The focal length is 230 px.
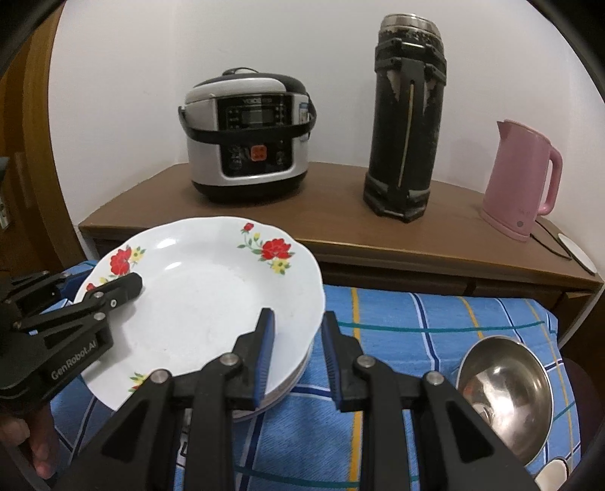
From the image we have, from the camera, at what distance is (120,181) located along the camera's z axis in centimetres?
42.0

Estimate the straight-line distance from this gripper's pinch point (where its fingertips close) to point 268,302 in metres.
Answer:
0.033

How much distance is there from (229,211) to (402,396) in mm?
322

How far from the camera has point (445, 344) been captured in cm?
19.9

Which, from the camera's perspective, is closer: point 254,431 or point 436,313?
point 254,431

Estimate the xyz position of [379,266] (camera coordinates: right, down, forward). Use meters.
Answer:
(0.104, 0.010, 0.273)

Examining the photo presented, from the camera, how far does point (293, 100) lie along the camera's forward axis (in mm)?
276

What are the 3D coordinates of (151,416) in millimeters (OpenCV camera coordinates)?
(-41, 45, 45)

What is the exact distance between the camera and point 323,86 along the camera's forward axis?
464 mm

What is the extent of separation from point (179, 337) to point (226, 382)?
0.291 feet

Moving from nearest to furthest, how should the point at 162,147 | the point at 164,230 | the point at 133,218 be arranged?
1. the point at 164,230
2. the point at 133,218
3. the point at 162,147

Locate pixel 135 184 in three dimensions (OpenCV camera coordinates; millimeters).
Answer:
(-421, -193, 478)

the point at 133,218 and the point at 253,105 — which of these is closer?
the point at 253,105

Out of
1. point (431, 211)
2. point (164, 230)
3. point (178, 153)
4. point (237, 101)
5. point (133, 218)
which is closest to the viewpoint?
point (164, 230)

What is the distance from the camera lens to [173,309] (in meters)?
0.151

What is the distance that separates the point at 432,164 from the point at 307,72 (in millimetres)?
402

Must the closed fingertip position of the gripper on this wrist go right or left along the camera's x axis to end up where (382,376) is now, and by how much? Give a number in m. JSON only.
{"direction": "right", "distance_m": 0.028}

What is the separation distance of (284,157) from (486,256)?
33.9 centimetres

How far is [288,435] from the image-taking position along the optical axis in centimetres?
13.8

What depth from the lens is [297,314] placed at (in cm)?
13.0

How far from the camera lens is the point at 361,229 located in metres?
0.296

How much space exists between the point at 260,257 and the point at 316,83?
532mm

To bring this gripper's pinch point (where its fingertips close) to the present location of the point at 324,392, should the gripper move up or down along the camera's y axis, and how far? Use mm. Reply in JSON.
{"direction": "down", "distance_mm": 74}

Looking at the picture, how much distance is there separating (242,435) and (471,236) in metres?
0.408

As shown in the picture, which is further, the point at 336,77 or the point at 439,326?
the point at 336,77

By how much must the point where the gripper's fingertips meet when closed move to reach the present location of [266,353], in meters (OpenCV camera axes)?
(-0.013, 0.002, -0.041)

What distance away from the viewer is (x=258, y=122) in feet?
0.891
